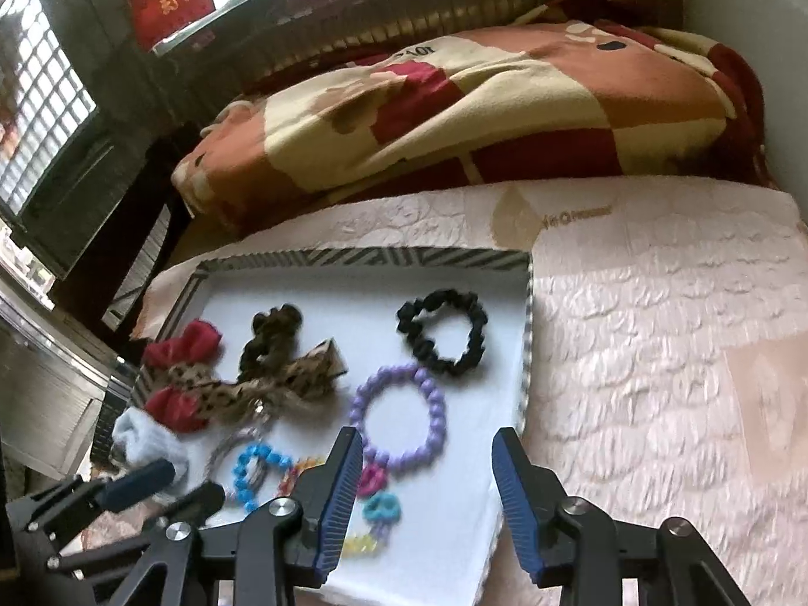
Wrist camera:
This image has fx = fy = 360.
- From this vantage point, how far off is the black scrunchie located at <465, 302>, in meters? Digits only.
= 0.235
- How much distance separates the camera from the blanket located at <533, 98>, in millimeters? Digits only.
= 221
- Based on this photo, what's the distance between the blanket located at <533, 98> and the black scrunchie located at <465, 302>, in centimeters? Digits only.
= 17.2
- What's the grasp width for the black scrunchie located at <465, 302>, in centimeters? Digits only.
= 5.3
